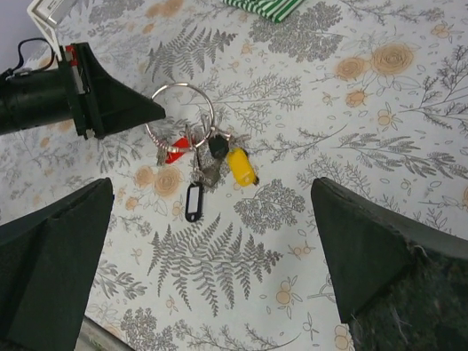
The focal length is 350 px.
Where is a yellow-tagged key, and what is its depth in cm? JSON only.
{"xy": [238, 160], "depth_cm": 38.5}
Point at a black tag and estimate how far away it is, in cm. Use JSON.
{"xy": [194, 197], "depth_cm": 40.4}
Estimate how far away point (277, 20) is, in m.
0.449
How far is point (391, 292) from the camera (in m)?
0.083
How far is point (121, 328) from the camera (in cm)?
38.2
